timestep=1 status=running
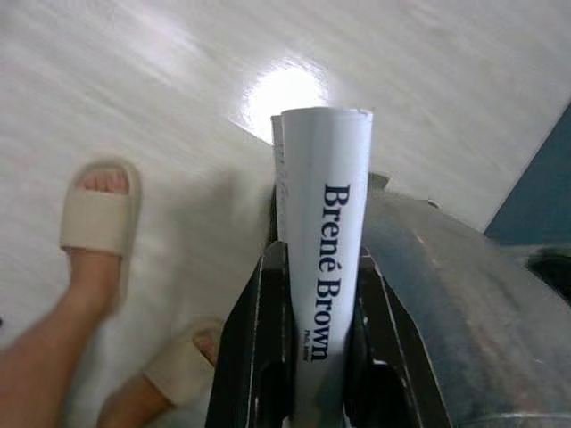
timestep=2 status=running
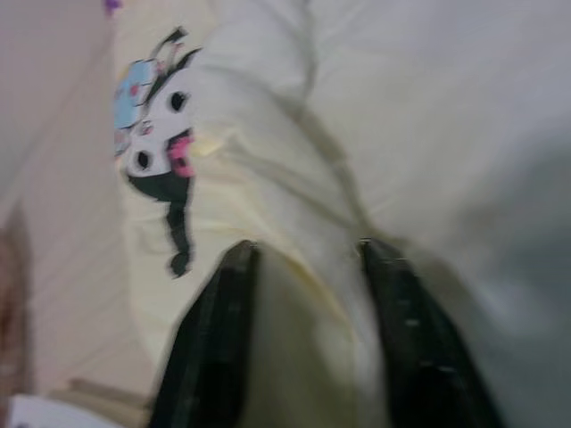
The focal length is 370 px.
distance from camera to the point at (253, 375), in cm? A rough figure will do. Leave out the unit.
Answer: 8
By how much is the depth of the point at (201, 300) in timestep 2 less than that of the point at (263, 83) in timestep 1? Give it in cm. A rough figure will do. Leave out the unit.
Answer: 48
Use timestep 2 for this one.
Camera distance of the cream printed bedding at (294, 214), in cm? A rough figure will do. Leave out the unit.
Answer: 10
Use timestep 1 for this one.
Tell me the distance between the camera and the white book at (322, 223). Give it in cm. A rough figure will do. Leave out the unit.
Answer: 7
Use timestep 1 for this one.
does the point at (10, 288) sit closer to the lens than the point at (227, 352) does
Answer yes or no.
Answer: No.
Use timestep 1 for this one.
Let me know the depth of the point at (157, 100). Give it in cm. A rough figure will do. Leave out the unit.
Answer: 54
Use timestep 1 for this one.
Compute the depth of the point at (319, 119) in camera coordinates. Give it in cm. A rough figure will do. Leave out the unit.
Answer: 6
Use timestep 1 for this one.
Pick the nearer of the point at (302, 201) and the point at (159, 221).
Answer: point at (302, 201)
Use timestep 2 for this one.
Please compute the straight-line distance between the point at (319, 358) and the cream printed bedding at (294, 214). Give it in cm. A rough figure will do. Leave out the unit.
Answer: 4
